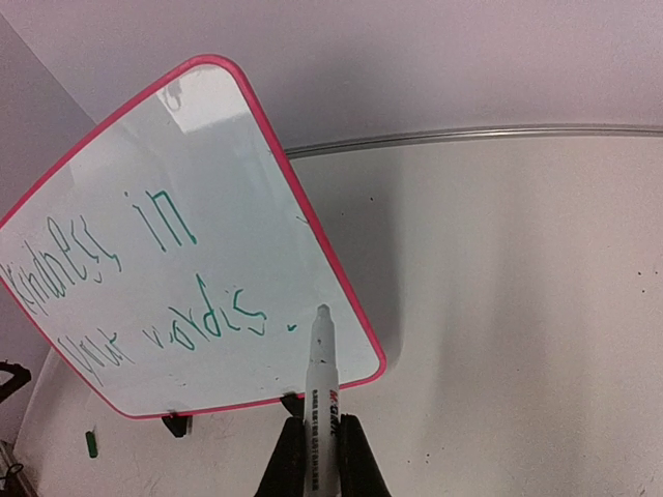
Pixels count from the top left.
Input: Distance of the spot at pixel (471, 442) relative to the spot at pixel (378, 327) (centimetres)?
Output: 14.5 centimetres
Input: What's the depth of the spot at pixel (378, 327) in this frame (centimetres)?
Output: 34.8 centimetres
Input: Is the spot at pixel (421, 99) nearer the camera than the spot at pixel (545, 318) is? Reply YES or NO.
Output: NO
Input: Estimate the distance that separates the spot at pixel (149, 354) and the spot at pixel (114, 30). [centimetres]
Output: 55.2 centimetres
